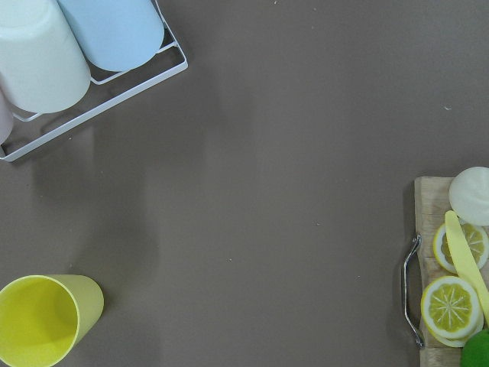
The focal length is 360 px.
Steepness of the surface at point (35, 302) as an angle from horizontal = 78°
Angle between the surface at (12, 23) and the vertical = 72°
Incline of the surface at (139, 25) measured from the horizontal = 72°
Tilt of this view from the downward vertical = 8°
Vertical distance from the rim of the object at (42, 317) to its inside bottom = 7.9 centimetres
